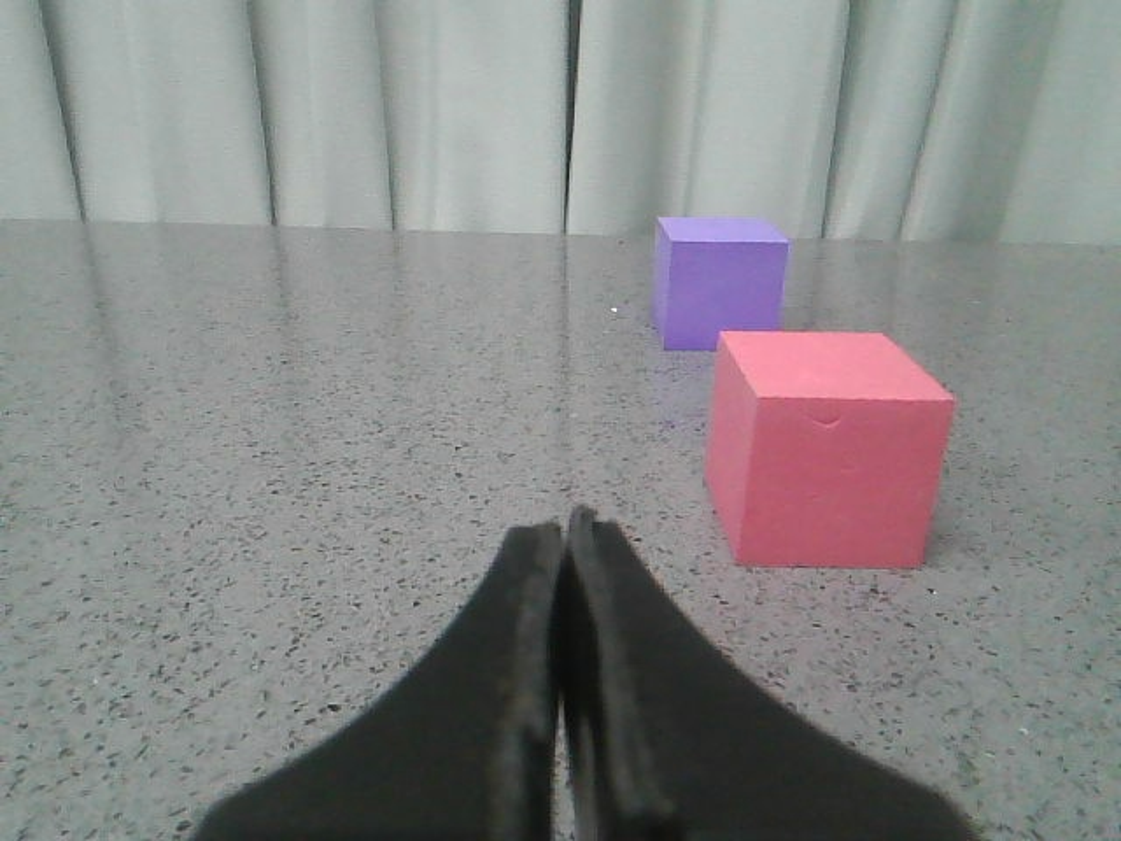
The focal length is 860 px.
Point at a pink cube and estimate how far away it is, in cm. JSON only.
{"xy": [831, 421], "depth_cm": 26.0}
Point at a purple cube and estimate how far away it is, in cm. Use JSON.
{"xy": [719, 267], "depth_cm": 44.7}
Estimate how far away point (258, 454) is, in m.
0.344
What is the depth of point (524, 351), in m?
0.460
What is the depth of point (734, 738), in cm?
6.9
